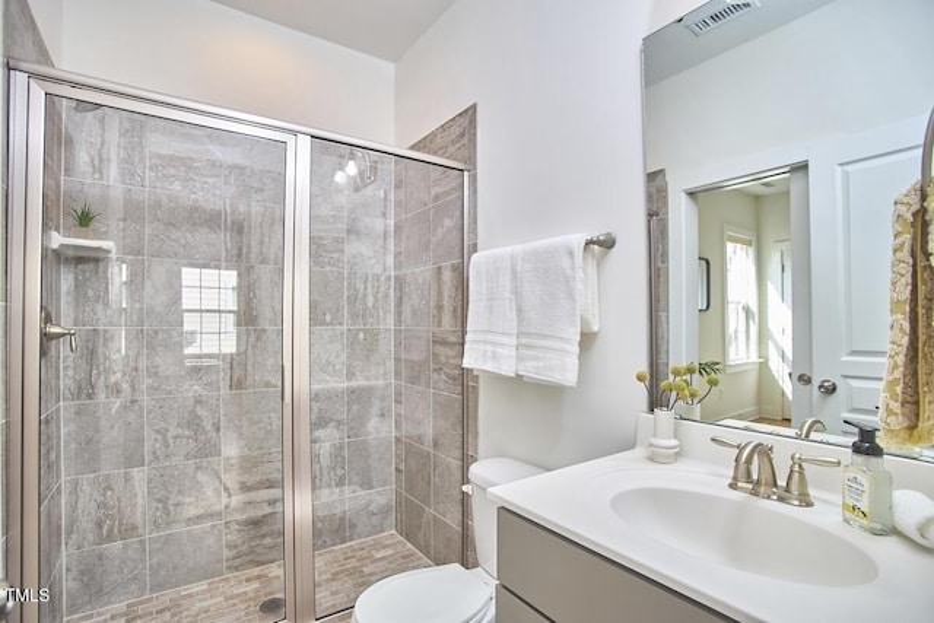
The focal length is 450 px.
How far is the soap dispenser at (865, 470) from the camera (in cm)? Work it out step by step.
Edge pixels: (867, 425), (867, 532)
Actual size ≈ 17.1 cm
Size in the image = 532 − 425 = 107 px
Distance from the camera = focal length × actual size / size in the image = 450 × 17.1 / 107 = 71.9 cm
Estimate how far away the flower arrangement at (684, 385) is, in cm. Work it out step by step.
Edge pixels: (635, 378), (722, 366)
Actual size ≈ 21.9 cm
Size in the image = √((722 − 635)² + (378 − 366)²) = 88 px
Distance from the camera = focal length × actual size / size in the image = 450 × 21.9 / 88 = 112.0 cm
